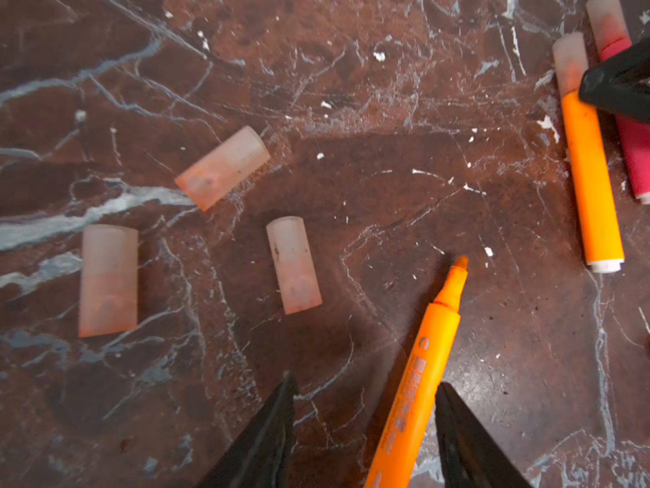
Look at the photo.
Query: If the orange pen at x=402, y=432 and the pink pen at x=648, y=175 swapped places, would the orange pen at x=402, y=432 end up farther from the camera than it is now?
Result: yes
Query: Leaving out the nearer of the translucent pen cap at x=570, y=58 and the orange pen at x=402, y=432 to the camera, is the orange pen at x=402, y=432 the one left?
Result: no
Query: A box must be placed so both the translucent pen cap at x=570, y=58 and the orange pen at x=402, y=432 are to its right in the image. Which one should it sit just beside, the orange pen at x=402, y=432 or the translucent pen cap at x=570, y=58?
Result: the orange pen
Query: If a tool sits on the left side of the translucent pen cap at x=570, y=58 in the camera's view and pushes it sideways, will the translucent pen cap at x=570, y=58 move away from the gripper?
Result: yes
